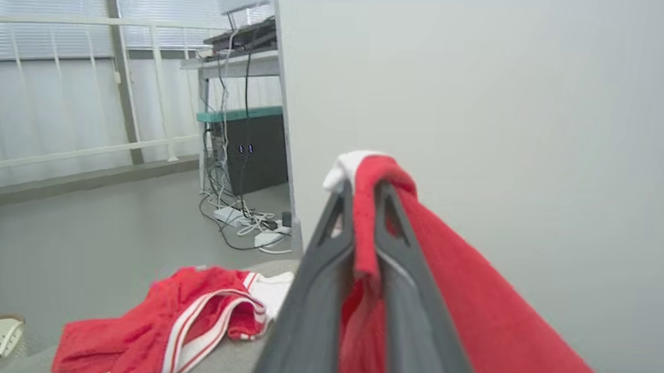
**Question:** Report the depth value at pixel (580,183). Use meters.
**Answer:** 0.52 m

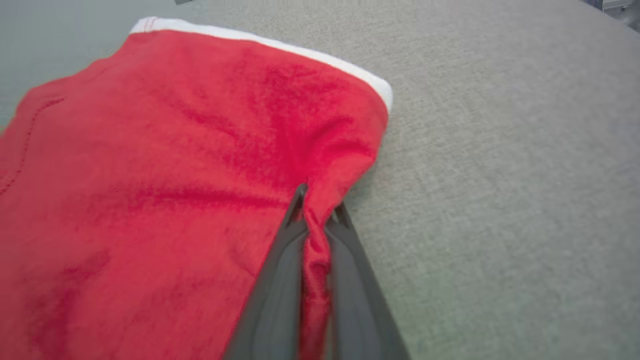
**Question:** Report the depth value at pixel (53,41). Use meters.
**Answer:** 0.23 m

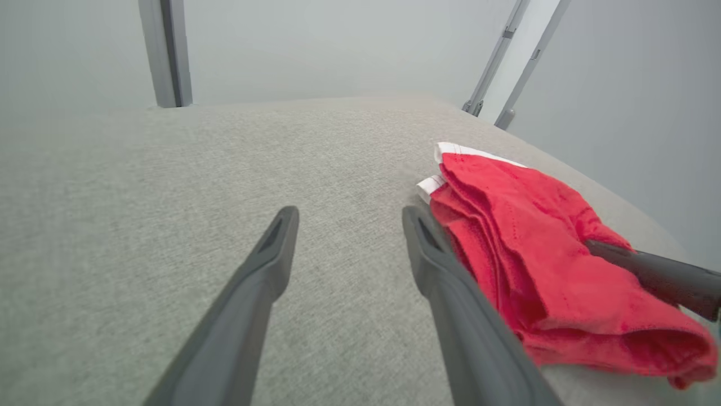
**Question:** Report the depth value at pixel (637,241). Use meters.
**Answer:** 0.26 m

